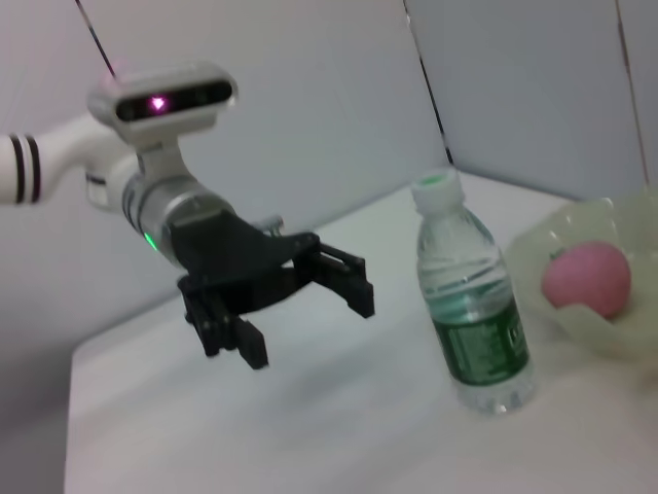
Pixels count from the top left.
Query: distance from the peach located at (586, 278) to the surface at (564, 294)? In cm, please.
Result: I get 2.0cm.
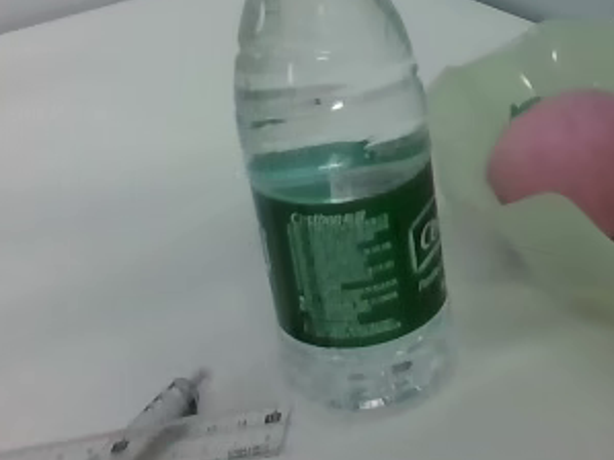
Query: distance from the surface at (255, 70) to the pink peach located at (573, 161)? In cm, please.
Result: I get 14.1cm.
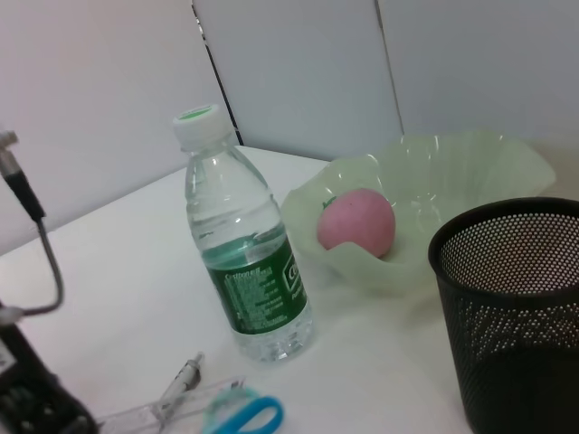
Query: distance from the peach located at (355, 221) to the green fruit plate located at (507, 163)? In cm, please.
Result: I get 13.6cm.
